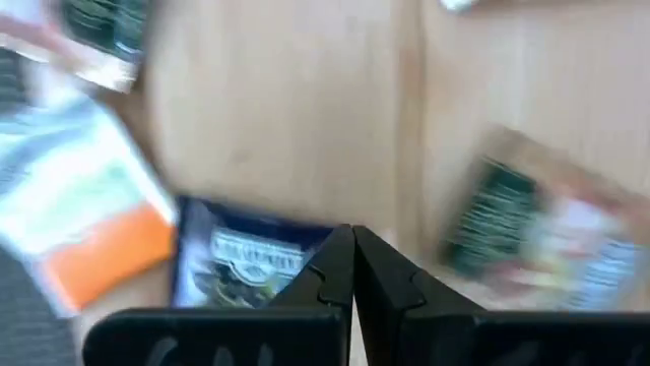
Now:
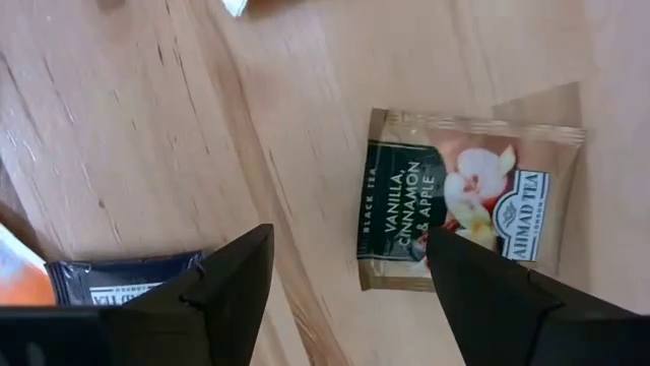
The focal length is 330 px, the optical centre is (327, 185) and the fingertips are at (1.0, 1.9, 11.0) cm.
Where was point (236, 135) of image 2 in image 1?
[400, 126]
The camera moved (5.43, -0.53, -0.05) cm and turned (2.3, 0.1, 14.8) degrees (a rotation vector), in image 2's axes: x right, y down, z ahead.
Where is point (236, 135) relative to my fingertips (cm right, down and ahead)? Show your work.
Same point in image 1: (400, 126)
Lens distortion: small
Corrected for the turn = (400, 126) rotated by (-2.3, -0.1, -14.8) degrees = (383, 123)
Parallax in x = 383 - 236 = 147 px
Pixels from centre = 383 - 327 = 56 px
Depth = (focal length * move right - pixels from centre * move ahead) / parallax = (330 * 5.43 - 56 * (-0.05)) / 147 = (1791.9 - (-2.8)) / 147 = 1794.7 / 147 = 12.2 cm
Right of the camera = (x - centre x) * depth / focal length = (236 - 327) * 12.2 / 330 = -3.4 cm
Down from the camera = (y - centre y) * depth / focal length = (135 - 185) * 12.2 / 330 = -1.8 cm
Offset = (right, down, depth) - fingertips = (-3.4, -1.8, 12.2) - (1.0, 1.9, 11.0) = (-4.4, -3.7, 1.2) cm
Between the fingers? no
